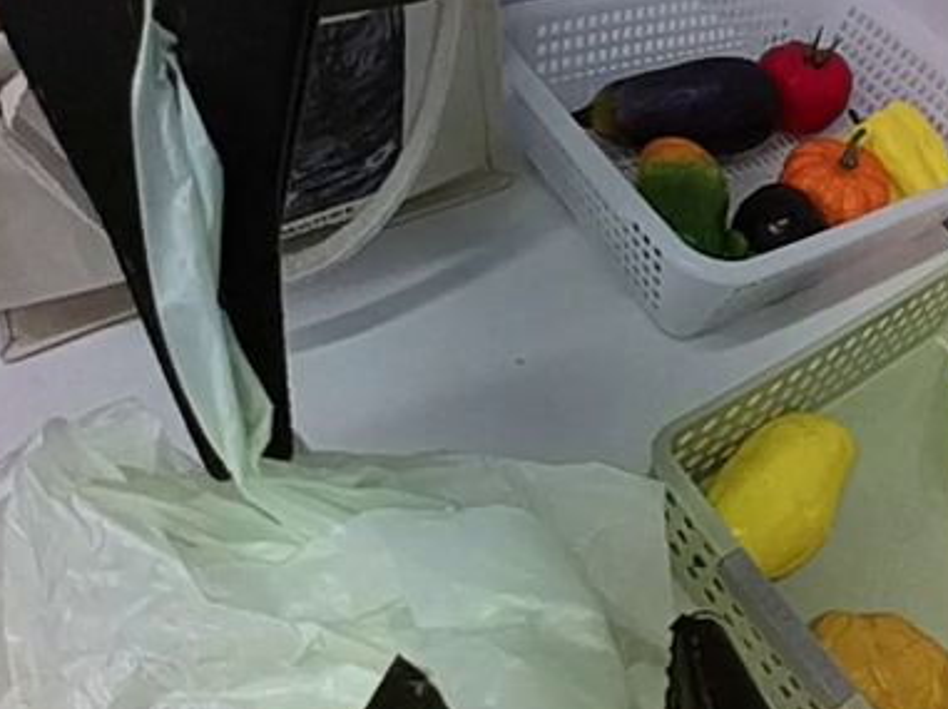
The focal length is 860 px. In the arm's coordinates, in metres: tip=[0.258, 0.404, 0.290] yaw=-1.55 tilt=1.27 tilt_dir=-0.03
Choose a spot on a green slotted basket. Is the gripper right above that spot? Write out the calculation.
Green slotted basket: pixel (747, 588)
Going straight down, the gripper lands: below the image
Offset right in the image ≈ 0.110 m
Offset up in the image ≈ 0.101 m
Image right, in the arm's axes = (cos(yaw), sin(yaw)) = (cos(-1.55), sin(-1.55)) = (0.021, -1.000)
Image up, in the arm's axes = (-sin(yaw), cos(yaw)) = (1.000, 0.021)
Move = offset right · image right + offset up · image up = 0.110 · (0.021, -1.000) + 0.101 · (1.000, 0.021) = (0.103, -0.108) m
Goal = tip + move = (0.258, 0.404) + (0.103, -0.108) = (0.361, 0.296) m
Distance to move = √(0.103² + (-0.108)²) = 0.149 m
Lined up (within 0.02 m)? 0.149 ≥ 0.02, so no
